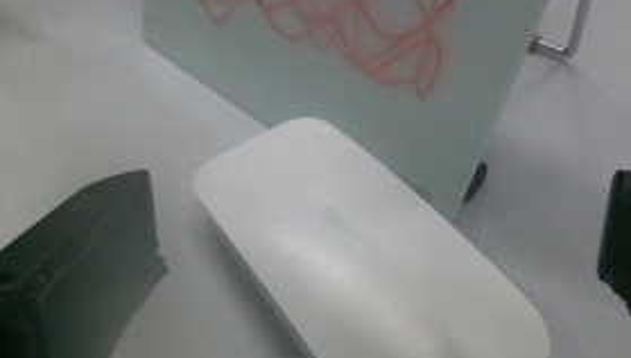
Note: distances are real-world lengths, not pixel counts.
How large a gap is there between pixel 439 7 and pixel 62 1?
285 mm

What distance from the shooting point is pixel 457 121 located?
169mm

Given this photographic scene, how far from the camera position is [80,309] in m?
0.065

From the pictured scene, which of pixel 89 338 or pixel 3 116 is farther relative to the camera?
pixel 3 116

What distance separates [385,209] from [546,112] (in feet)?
0.403

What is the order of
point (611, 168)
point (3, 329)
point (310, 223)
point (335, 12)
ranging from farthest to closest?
point (611, 168) > point (335, 12) > point (310, 223) > point (3, 329)

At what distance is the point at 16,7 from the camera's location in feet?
1.092

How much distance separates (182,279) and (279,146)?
0.062 m

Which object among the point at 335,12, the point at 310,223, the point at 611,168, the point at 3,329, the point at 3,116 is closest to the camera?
the point at 3,329

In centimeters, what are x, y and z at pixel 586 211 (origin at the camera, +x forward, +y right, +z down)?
(19.8, 11.1, 1.3)

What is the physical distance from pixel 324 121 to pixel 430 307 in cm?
9.0

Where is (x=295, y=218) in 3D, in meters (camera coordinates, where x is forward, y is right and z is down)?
(0.167, -0.007, 0.013)

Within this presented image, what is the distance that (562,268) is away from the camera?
0.596 feet

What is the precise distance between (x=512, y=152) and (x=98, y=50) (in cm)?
23.9

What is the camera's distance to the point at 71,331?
63 millimetres

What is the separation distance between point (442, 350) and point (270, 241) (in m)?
0.062

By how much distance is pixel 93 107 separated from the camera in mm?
257

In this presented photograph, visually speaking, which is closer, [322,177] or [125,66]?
[322,177]

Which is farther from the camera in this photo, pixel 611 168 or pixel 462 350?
pixel 611 168

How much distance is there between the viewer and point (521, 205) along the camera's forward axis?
0.202 metres

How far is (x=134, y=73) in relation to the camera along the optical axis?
27.4cm

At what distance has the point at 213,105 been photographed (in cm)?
25.3

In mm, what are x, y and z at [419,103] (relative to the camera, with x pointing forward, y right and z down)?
(177, 38, -28)
